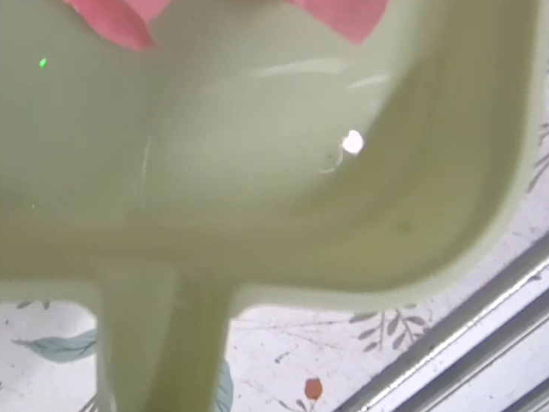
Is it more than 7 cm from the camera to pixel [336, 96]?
Yep
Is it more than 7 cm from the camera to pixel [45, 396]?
Yep
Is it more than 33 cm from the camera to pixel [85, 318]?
Nope
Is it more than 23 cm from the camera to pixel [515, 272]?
Nope
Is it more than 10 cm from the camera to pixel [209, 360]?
Nope
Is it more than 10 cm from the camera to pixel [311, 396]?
Yep
